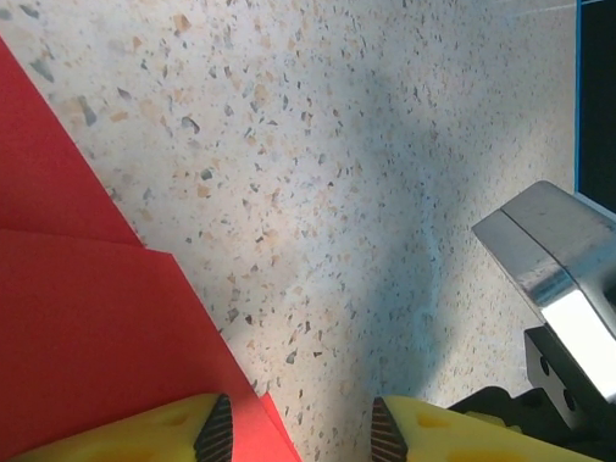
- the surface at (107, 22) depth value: 8.0 cm
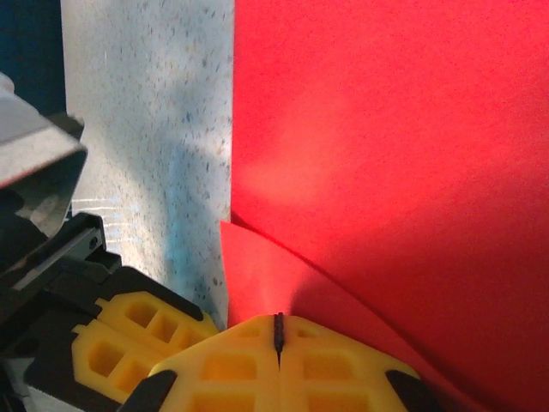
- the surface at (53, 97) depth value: 56.6 cm
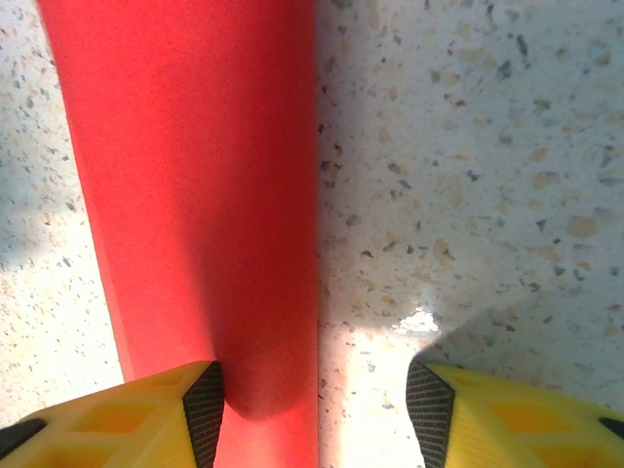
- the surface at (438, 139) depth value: 7.1 cm
